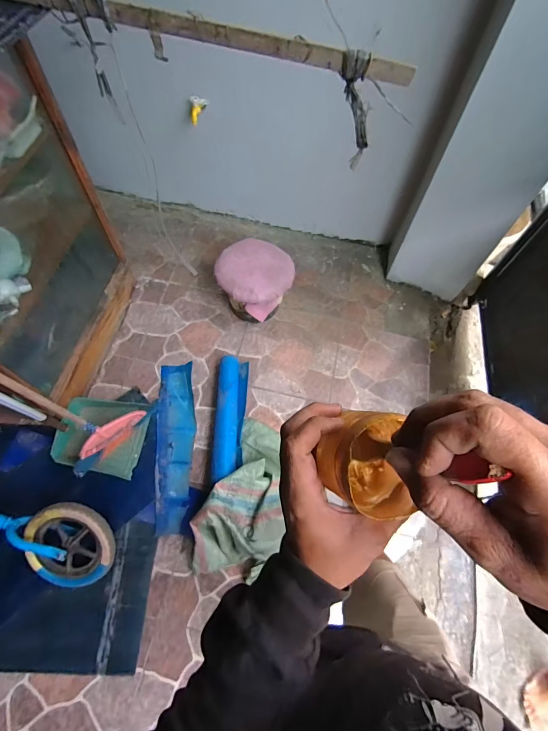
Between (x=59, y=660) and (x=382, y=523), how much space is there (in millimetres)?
1339

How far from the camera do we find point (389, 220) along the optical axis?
1.68m

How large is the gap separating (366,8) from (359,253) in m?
0.97

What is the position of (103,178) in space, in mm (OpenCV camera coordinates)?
(-926, -1012, 1881)

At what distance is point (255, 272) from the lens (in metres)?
1.35

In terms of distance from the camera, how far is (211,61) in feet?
4.92

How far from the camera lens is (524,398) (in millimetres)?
1170

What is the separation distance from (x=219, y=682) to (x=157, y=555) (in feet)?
3.52

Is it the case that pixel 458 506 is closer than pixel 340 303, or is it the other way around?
pixel 458 506

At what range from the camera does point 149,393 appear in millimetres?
1396

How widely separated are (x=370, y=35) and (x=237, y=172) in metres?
0.86

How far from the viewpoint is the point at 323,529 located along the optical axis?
23.6cm

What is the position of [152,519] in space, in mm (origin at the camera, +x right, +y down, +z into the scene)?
(-419, 528, 1193)

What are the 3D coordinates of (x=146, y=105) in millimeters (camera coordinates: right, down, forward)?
(-606, -1236, 1650)

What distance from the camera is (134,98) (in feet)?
5.35

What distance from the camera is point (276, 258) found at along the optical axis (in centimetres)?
138.0

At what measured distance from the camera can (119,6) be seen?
0.48m

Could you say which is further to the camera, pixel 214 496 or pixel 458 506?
pixel 214 496

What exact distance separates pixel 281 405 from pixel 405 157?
1.14 m

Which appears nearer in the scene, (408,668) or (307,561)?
(307,561)

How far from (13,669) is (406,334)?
6.122 ft

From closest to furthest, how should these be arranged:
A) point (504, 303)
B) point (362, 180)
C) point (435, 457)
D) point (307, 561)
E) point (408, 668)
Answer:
1. point (435, 457)
2. point (307, 561)
3. point (408, 668)
4. point (504, 303)
5. point (362, 180)

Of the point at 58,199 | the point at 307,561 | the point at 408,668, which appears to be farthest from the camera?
the point at 58,199
